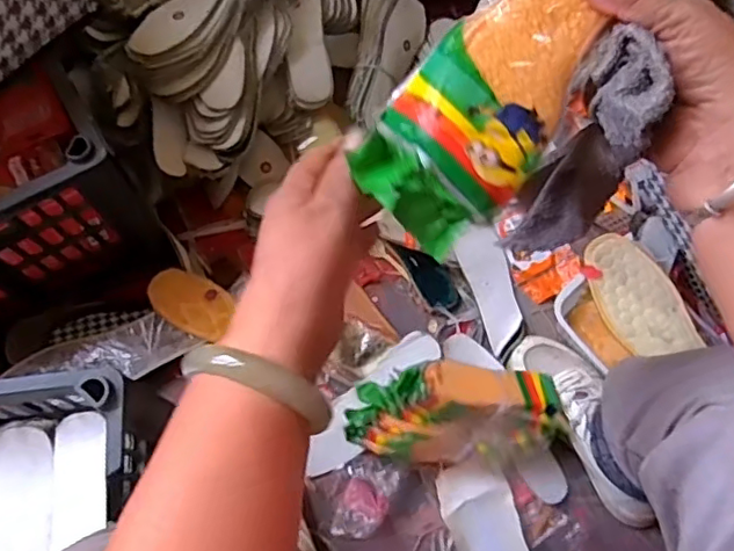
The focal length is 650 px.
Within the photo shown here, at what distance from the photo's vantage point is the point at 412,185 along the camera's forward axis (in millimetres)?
298

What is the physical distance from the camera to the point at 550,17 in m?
0.32

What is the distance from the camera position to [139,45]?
747 millimetres

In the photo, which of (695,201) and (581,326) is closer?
(695,201)

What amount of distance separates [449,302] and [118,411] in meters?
0.44

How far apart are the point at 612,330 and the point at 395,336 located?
0.26 m

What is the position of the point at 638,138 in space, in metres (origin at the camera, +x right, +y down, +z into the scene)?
(0.129, -0.065, 0.305)

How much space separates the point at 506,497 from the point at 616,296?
0.26 meters

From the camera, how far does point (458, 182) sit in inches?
11.94

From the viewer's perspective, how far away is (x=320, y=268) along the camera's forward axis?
0.31m

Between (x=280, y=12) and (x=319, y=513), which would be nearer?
(x=319, y=513)

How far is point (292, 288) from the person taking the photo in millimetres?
304

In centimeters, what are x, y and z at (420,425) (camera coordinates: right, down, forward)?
(5.8, 16.1, 71.1)

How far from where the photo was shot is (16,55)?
62.7 centimetres

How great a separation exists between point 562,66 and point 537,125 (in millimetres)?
37

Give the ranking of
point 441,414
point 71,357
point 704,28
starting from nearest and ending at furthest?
point 704,28
point 441,414
point 71,357

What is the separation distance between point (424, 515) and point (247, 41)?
2.036 ft

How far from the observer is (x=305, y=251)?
1.017ft

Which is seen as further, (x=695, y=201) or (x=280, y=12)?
(x=280, y=12)

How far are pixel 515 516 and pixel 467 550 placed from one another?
6.4cm

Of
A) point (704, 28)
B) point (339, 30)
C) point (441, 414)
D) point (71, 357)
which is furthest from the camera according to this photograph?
point (339, 30)

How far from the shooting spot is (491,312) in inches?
33.16

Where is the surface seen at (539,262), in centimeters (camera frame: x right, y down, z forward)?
(23.1, -1.7, 86.5)
